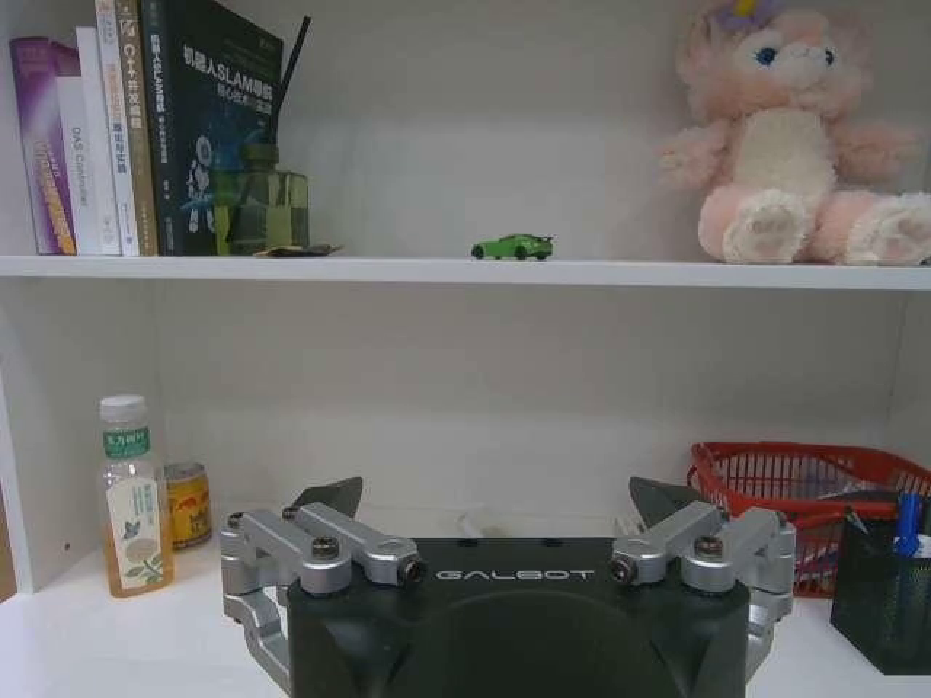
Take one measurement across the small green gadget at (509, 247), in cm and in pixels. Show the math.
True span ≈ 8.1 cm
Endpoints: (472, 247), (553, 247)
Apparent span = 553 - 472 = 81 px
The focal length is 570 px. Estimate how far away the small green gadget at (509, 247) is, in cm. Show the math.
Distance = focal length × true span / apparent span = 570 × 8.1 / 81 = 57.0 cm
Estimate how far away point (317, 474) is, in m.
0.793
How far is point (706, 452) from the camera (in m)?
0.678
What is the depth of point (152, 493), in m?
0.579
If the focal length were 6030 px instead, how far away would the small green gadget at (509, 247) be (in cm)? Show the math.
Distance = focal length × true span / apparent span = 6030 × 8.1 / 81 = 603.0 cm
